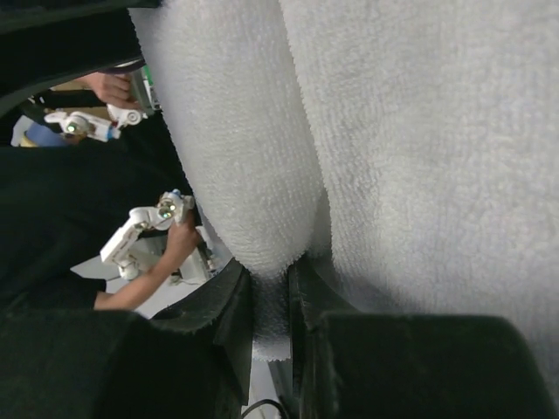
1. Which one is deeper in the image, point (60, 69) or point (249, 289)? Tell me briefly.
Probably point (60, 69).
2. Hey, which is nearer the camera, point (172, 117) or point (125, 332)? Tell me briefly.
That would be point (125, 332).
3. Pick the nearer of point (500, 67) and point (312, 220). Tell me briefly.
Point (500, 67) is closer.
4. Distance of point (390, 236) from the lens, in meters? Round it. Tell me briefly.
It's 0.10 m away.
